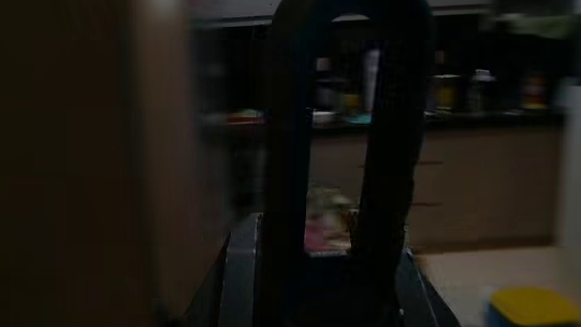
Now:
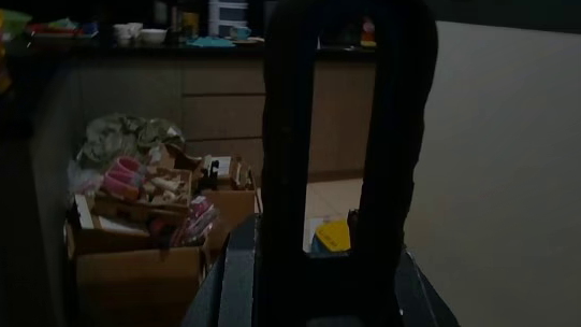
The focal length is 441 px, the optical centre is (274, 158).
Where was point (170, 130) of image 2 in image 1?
[336, 199]
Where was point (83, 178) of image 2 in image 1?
hidden
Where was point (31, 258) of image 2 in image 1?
hidden
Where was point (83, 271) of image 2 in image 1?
hidden
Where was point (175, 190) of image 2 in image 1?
hidden
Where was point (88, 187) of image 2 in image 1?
hidden
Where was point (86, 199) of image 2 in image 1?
hidden
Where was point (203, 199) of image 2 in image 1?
hidden
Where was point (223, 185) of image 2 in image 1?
hidden
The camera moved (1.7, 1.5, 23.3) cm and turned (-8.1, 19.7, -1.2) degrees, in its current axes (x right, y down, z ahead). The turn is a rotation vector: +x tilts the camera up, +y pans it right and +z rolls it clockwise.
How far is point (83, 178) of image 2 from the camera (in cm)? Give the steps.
Match in image 1: hidden, so can't triangulate
Depth: about 165.0 cm
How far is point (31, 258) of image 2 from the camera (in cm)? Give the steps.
Match in image 1: hidden, so can't triangulate
Depth: about 94.2 cm
